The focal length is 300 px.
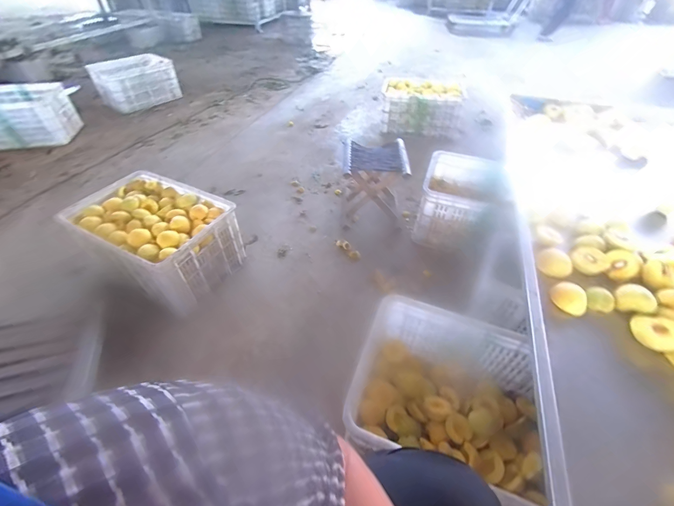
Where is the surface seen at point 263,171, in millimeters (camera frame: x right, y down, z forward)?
(-437, -485, 1822)

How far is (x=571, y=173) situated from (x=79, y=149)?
280.7 cm

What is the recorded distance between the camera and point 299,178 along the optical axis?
1.79m

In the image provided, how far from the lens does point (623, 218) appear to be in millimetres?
1007

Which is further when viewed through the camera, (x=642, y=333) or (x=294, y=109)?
(x=294, y=109)

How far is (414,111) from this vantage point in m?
2.08

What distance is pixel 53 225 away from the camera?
1540 millimetres

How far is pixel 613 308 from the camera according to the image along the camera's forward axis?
2.109 ft

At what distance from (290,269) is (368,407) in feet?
2.12

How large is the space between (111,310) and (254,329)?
0.47m

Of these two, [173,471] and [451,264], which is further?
[451,264]

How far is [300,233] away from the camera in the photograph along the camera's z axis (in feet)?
4.75

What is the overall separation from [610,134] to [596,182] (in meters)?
0.36

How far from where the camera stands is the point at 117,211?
3.671ft

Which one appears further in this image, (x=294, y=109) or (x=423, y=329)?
(x=294, y=109)

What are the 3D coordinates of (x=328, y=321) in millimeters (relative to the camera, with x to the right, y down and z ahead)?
(-34, 262, 1161)

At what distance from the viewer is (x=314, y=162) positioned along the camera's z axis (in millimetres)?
1915

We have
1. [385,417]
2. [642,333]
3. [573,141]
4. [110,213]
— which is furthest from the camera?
[573,141]

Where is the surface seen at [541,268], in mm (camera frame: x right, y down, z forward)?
(502, 39, 750)

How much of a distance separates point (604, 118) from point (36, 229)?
277.1cm

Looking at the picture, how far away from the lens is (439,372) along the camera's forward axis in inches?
35.83

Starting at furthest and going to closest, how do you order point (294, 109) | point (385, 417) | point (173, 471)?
point (294, 109) > point (385, 417) > point (173, 471)

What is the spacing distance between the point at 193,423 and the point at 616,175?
1.48m
